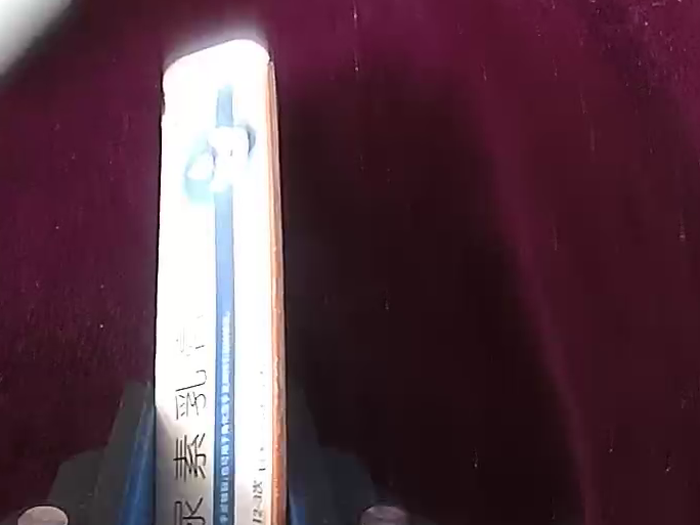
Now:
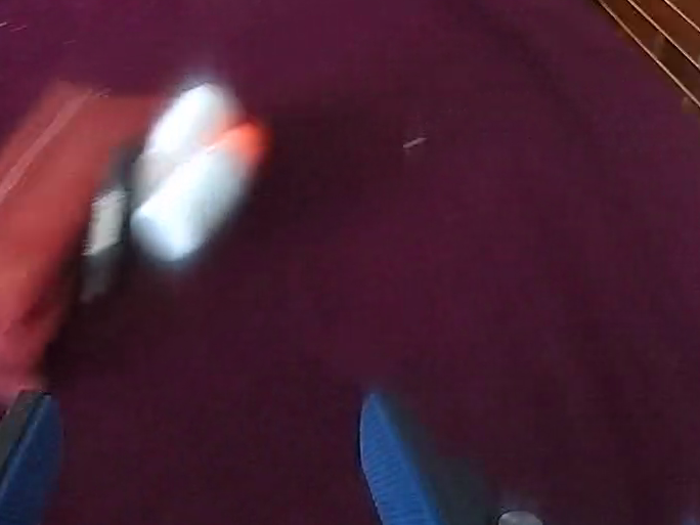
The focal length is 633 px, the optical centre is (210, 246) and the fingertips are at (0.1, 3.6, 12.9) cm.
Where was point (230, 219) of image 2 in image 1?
[52, 32]
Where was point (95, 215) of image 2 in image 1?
out of view
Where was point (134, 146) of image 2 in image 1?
out of view
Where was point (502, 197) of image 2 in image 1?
out of view
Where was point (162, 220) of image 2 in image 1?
out of view
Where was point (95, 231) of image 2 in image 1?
out of view
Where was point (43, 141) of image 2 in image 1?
out of view
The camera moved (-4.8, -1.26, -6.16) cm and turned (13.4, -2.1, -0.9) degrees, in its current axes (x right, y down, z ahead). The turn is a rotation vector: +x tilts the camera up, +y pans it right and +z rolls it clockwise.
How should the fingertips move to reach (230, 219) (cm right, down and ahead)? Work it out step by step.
Same point in image 1: (52, 32)
Lens distortion: large, but it has little effect on this depth
Without the rotation = (52, 32) rotated by (-13.4, 2.1, 0.9) degrees = (86, 186)
Disparity in x = 86 − 230 = -144 px
Pixels from centre = 86 − 210 = -124 px
Depth = (focal length × move right − pixels from centre × move ahead) / disparity = (633 × (-4.8) − (-124) × (-6.16)) / (-144) = (-3038.4 − 763.84) / (-144) = -3802.24 / (-144) = 26.4 cm
Right of the camera = (x − centre x) × depth / focal length = (230 − 210) × 26.4 / 633 = 0.8 cm
Down from the camera = (y − centre y) × depth / focal length = (219 − 246) × 26.4 / 633 = -1.1 cm
Offset = (right, down, depth) − fingertips = (0.8, -1.1, 26.4) − (0.1, 3.6, 12.9) = (0.7, -4.7, 13.5) cm
Between the fingers? no
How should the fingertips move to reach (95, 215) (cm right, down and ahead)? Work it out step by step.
Same point in image 1: out of view, so can't triangulate
Estimated depth ≈ 24.8 cm
Right of the camera = (x − centre x) × depth / focal length = (95 − 210) × 24.8 / 633 = -4.5 cm
Down from the camera = (y − centre y) × depth / focal length = (215 − 246) × 24.8 / 633 = -1.2 cm
Offset = (right, down, depth) − fingertips = (-4.5, -1.2, 24.8) − (0.1, 3.6, 12.9) = (-4.6, -4.8, 11.9) cm
Between the fingers? no
